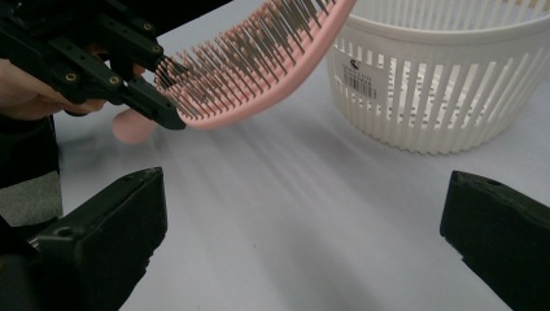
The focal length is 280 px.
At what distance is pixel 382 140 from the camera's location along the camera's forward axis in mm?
224

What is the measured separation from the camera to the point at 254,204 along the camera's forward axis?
219 mm

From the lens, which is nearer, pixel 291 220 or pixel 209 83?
pixel 209 83

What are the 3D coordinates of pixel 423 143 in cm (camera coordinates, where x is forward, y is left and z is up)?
(19.9, -10.6, 0.9)

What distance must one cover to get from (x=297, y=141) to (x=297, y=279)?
0.12m

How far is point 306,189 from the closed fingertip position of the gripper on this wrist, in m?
0.11

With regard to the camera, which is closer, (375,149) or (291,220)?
(291,220)

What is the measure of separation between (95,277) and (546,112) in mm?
291

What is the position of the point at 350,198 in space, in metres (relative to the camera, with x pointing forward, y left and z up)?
(0.203, -0.055, -0.031)

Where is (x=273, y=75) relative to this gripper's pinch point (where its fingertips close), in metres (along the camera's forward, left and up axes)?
(0.005, 0.009, 0.040)

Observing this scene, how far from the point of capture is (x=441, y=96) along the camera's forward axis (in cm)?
16.3

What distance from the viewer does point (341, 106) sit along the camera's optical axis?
242mm

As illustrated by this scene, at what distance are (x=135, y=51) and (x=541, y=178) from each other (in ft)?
0.93

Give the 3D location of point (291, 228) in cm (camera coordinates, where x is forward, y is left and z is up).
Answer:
(19.9, -1.2, -5.2)

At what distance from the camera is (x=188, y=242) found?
0.21 metres

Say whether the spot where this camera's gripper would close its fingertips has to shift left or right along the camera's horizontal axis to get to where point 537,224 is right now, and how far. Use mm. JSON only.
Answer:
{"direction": "right", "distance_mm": 47}

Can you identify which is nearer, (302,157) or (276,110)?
(302,157)

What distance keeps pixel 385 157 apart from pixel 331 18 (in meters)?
0.14

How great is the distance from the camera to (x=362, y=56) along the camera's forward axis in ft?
0.58

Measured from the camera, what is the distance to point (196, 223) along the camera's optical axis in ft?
0.72

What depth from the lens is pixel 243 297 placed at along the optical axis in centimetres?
17.8

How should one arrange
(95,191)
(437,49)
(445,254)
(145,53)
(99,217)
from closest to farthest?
(99,217), (437,49), (445,254), (145,53), (95,191)

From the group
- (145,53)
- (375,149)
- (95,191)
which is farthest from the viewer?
(95,191)

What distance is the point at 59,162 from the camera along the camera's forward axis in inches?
12.55

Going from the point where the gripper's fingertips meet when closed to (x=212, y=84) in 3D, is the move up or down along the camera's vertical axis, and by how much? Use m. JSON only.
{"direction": "up", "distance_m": 0.046}

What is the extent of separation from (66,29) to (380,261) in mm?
245

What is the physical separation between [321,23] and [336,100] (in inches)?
6.08
